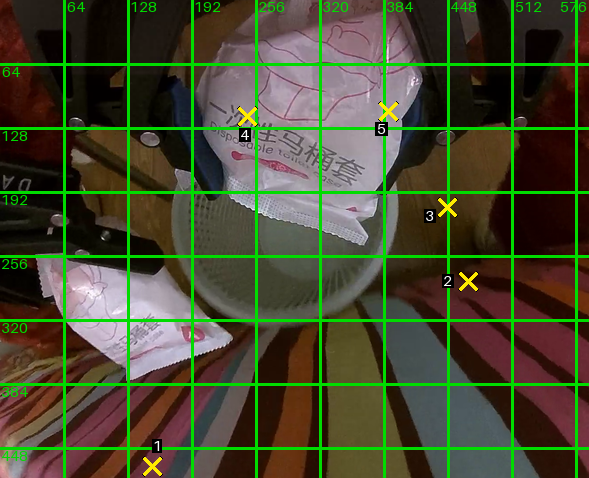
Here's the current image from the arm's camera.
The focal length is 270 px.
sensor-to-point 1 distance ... 8cm
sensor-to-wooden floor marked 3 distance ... 45cm
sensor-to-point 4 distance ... 8cm
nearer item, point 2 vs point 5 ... point 5
